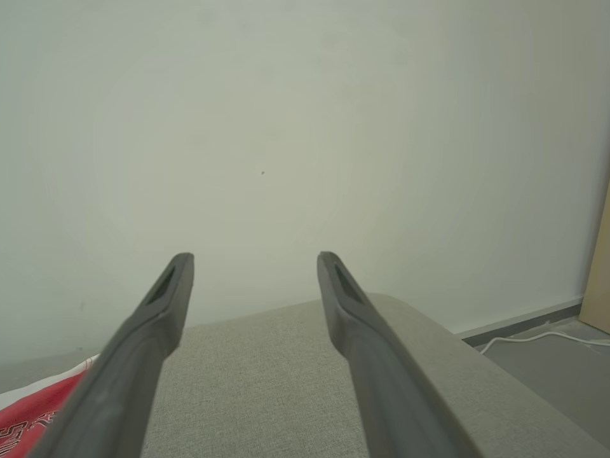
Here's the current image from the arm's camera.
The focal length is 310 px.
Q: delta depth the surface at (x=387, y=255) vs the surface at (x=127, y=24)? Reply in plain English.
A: By about 25.9cm.
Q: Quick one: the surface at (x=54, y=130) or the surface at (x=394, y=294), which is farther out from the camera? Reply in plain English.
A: The surface at (x=394, y=294), it's more distant.
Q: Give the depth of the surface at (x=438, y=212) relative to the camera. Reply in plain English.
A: Maybe 72.1cm.
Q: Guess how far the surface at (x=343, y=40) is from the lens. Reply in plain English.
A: Its depth is about 56.6cm.
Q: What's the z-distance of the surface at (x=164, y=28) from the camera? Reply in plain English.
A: The camera is 46.6cm from the surface at (x=164, y=28).
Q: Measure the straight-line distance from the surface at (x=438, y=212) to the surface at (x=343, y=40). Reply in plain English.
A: Straight line: 40.6cm.
